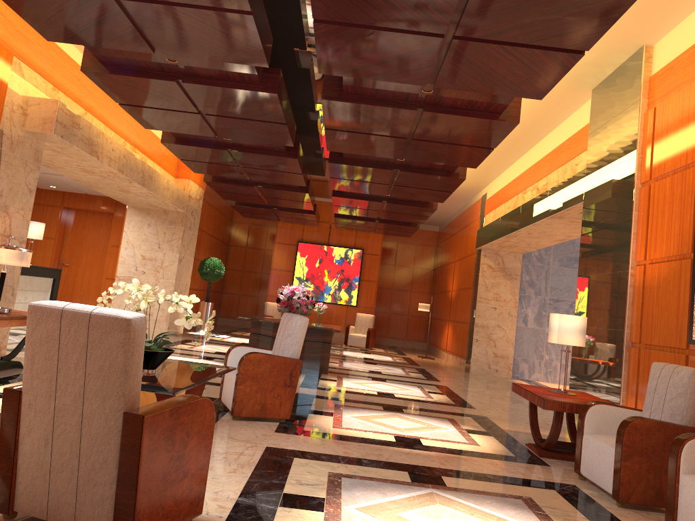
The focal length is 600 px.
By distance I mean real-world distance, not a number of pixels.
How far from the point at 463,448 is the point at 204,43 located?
4265mm

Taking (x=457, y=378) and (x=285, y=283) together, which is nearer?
(x=457, y=378)

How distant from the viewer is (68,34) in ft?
18.4

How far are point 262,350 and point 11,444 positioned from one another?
11.3 ft

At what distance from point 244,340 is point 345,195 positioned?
4656mm

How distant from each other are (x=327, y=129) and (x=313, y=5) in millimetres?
3170

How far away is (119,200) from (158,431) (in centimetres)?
1113

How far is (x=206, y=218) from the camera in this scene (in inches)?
657

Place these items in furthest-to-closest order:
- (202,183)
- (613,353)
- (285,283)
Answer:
(285,283)
(202,183)
(613,353)

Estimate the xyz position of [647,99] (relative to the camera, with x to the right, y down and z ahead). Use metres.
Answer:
(3.10, -1.42, 6.23)

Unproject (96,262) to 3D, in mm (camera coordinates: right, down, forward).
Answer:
(-6245, 656, 14937)

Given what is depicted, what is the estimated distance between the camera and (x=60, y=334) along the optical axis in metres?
2.50

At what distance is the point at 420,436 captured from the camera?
5.52 meters

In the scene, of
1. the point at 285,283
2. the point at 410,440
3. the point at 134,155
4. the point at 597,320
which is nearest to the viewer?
the point at 410,440

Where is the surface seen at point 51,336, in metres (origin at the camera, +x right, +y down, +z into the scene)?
(-1.24, 0.42, 2.52)

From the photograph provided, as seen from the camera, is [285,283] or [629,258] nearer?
[629,258]

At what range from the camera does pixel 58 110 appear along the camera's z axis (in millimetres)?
7340

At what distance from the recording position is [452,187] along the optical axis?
10.1 metres

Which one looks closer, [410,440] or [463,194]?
[410,440]

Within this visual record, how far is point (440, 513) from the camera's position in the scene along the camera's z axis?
342 cm

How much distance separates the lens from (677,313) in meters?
5.15

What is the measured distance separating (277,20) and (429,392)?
5547mm

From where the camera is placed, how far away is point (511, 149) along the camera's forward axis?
10.6 m
